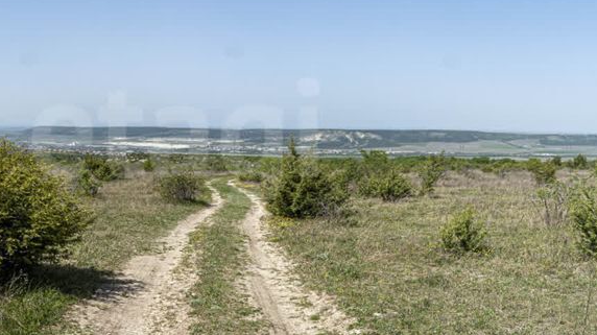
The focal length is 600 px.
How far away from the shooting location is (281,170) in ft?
82.0

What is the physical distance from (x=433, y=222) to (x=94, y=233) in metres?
11.9

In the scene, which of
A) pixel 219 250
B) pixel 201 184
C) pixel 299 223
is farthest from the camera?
pixel 201 184

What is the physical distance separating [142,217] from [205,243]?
20.7 ft

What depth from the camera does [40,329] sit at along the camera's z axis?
9.08m

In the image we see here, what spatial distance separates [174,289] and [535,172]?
138 ft

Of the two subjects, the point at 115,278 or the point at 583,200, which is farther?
the point at 583,200

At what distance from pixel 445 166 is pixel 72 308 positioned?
53.3 m

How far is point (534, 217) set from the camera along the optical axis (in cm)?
2206

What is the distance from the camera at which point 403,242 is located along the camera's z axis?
60.3 feet

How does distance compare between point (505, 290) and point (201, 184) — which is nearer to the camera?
point (505, 290)

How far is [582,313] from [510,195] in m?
22.3

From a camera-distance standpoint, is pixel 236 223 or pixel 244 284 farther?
pixel 236 223

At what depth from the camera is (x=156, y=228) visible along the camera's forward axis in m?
22.1

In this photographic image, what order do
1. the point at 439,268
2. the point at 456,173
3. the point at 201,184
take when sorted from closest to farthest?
the point at 439,268
the point at 201,184
the point at 456,173

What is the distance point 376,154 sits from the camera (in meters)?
47.4

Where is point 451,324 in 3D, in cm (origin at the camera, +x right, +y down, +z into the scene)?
(234, 250, 1074)

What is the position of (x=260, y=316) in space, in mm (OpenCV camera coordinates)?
(-789, 2745, 11503)

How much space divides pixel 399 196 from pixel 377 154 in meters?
13.7

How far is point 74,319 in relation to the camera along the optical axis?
32.4 feet

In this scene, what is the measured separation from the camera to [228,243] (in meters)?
19.4

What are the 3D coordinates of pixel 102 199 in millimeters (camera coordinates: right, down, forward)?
(-9991, 1713, 29550)

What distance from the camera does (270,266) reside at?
16.3 m
